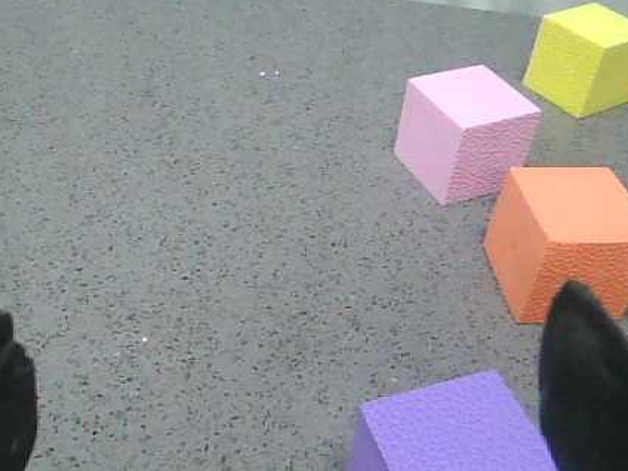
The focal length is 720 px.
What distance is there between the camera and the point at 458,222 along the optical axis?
0.45 m

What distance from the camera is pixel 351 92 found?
1.847 feet

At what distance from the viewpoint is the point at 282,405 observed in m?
0.34

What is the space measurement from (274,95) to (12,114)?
0.19 meters

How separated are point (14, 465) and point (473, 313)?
327 millimetres

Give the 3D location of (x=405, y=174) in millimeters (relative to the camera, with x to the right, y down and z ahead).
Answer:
(61, -41, 487)

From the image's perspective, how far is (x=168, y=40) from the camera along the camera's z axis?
1.974ft

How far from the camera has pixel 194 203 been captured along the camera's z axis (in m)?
0.45

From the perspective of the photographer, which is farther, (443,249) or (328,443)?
(443,249)

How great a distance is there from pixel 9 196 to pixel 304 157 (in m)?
0.19

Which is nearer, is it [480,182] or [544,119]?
[480,182]

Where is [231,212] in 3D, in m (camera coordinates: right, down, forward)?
(-0.050, -0.014, 0.442)

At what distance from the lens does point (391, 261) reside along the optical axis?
16.59 inches

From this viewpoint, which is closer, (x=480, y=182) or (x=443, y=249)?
(x=443, y=249)

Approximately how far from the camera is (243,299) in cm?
38.9

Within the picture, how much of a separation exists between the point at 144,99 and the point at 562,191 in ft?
1.00

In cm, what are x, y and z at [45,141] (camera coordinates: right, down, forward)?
(-17.8, -6.2, 48.0)

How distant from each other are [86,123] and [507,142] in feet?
0.92

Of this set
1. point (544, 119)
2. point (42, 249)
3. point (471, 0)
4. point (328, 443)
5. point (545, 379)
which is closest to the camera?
point (545, 379)

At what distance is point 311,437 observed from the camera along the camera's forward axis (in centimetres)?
32.9

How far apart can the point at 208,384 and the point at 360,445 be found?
0.10 m

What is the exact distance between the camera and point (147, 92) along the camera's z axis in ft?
1.76

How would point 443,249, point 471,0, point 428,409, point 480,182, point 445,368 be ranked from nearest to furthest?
point 428,409 → point 445,368 → point 443,249 → point 480,182 → point 471,0
